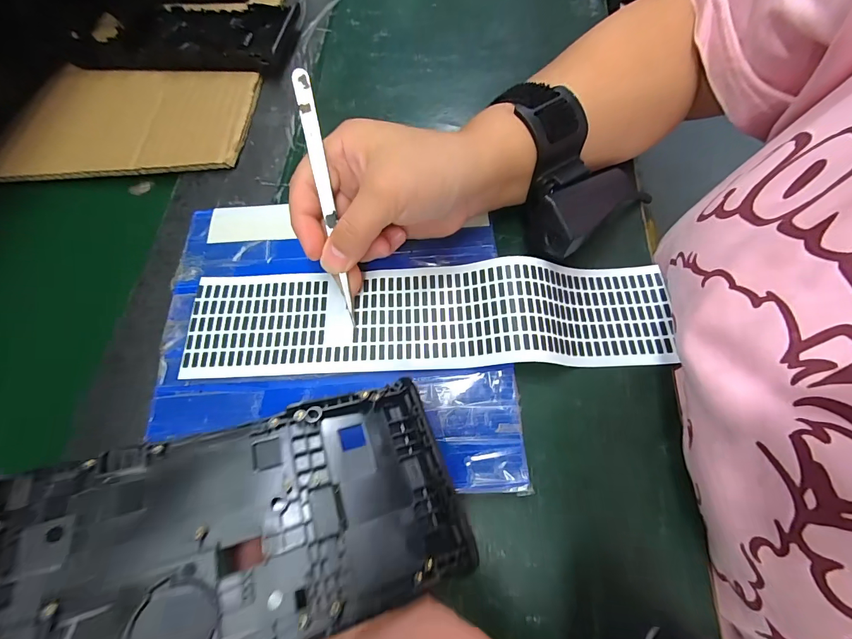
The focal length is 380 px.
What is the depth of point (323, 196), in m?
0.206
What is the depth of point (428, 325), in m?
0.216
